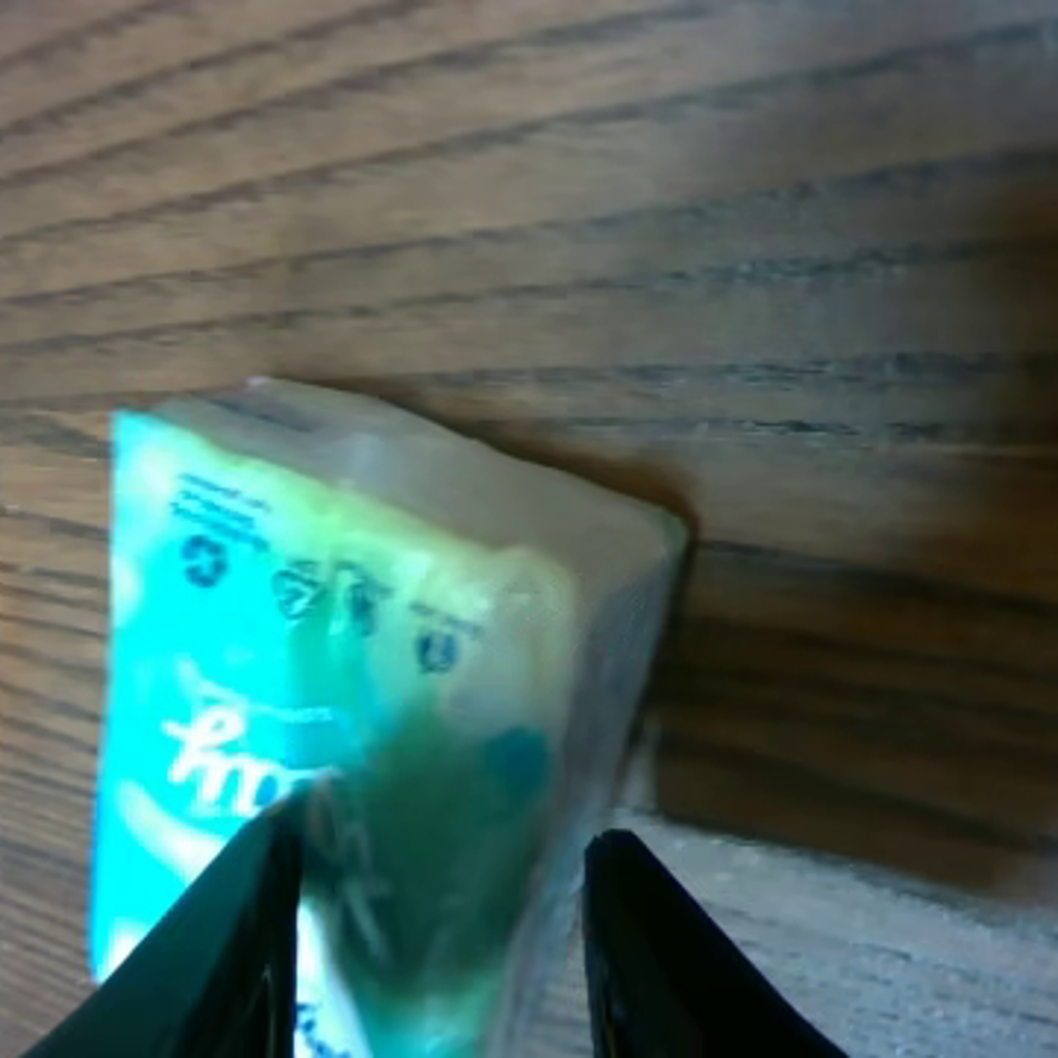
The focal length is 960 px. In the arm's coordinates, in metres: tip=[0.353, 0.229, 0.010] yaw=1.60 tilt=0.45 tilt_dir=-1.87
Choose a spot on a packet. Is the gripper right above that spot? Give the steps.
Packet: pixel (392, 592)
Where the gripper would land: (462, 874)
Offset right in the image ≈ -0.001 m
Offset up in the image ≈ 0.033 m
Image right, in the arm's axes = (cos(yaw), sin(yaw)) = (cos(1.60), sin(1.60)) = (-0.029, 1.000)
Image up, in the arm's axes = (-sin(yaw), cos(yaw)) = (-1.000, -0.029)
Move = offset right × image right + offset up × image up = -0.001 × (-0.029, 1.000) + 0.033 × (-1.000, -0.029) = (-0.033, -0.002) m
Goal = tip + move = (0.353, 0.229) + (-0.033, -0.002) = (0.320, 0.227) m
Distance to move = √((-0.033)² + (-0.002)²) = 0.033 m
Lined up (within 0.02 m)? 0.033 ≥ 0.02, so no
